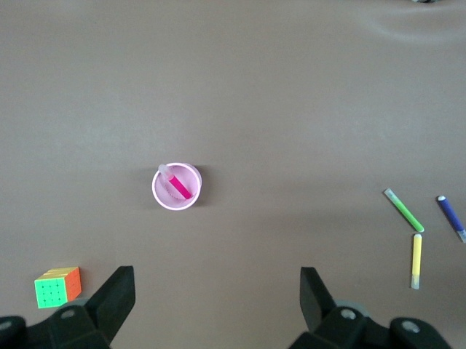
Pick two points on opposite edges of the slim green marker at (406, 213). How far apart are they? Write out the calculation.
Real size ≈ 13.2 cm
Endpoints: (386, 190), (422, 231)
Size in pixels = √((422 - 386)² + (231 - 190)²) = 55 px
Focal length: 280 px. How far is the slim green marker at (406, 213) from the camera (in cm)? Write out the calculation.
Depth = focal length · real size / size in pixels = 280 · 13.2 / 55 = 67.2 cm
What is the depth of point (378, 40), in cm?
62.6
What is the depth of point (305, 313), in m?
0.141
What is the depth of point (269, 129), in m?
0.628
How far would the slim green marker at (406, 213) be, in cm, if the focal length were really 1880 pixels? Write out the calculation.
Depth = focal length · real size / size in pixels = 1880 · 13.2 / 55 = 451.2 cm
